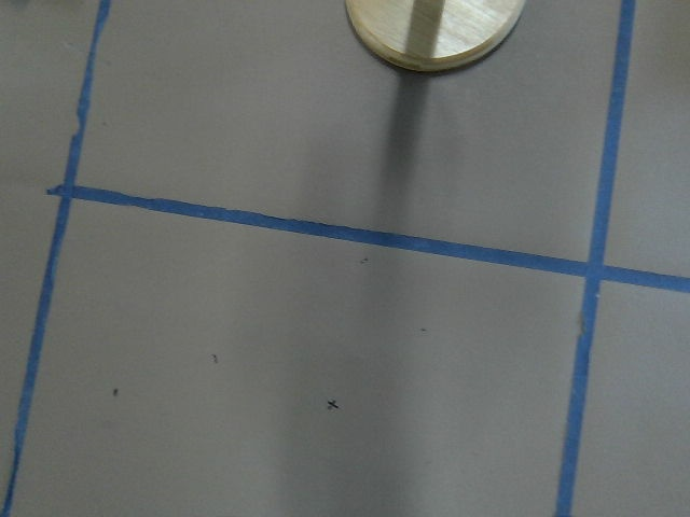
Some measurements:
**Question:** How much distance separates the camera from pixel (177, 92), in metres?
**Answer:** 0.392 metres

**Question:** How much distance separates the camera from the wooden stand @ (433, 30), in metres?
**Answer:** 0.358 metres

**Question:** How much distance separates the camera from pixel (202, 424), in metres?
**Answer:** 0.370 metres

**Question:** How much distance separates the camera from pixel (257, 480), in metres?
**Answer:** 0.362 metres

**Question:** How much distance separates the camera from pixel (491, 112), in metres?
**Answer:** 0.362 metres

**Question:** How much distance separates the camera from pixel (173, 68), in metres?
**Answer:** 0.394 metres

